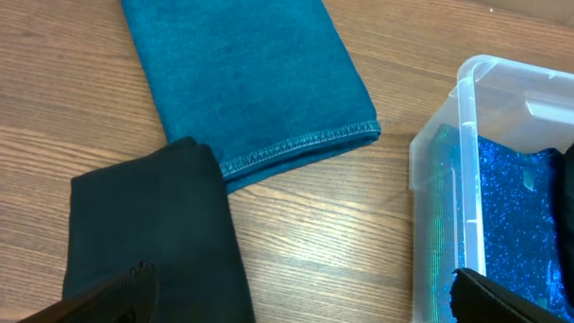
The distance separating the black cloth at [149, 216] from the fingertips is 8.3 in.
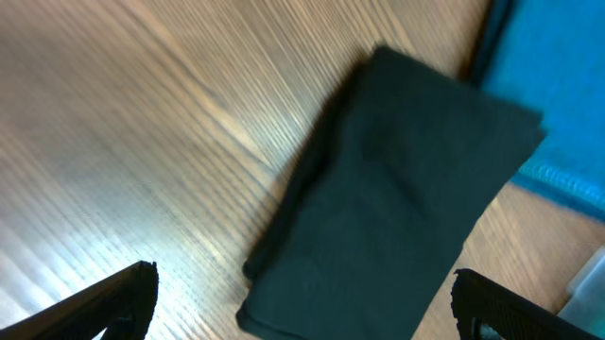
The distance separating the black cloth at [419, 146] from the fingertips is 6.2 in.
